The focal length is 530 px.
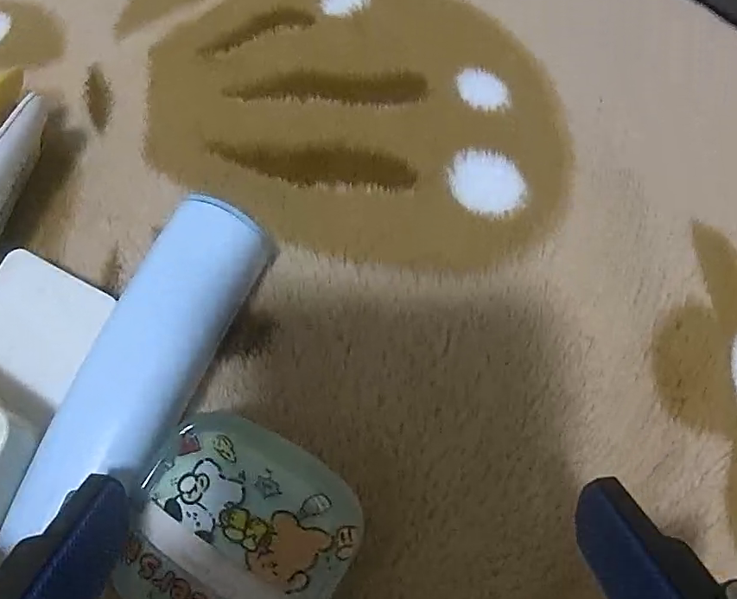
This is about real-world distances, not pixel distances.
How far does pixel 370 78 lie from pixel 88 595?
0.594 ft

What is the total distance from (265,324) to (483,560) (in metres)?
0.087

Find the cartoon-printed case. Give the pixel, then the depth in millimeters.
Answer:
[238,532], 103 millimeters

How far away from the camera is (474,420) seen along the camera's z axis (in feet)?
0.455

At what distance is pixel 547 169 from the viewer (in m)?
0.175

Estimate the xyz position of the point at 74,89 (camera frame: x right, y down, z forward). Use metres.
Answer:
(-0.116, -0.085, 0.177)

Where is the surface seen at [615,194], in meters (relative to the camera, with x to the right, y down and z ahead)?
(0.089, -0.038, 0.175)

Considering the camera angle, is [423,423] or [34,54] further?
[34,54]

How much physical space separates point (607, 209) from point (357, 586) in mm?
144

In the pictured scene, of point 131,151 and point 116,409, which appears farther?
point 131,151

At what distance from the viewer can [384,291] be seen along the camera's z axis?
15.2 centimetres

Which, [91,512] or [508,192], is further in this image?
[508,192]

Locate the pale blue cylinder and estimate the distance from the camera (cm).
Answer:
[149,359], 11.9 cm

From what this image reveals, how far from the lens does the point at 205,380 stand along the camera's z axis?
13.8 cm

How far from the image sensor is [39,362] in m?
0.125

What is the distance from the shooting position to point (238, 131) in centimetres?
17.2

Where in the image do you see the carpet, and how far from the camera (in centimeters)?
[528, 359], 14.7 centimeters

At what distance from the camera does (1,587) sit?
59 millimetres

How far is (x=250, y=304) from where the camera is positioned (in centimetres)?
14.8

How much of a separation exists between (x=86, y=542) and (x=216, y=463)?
0.035 metres
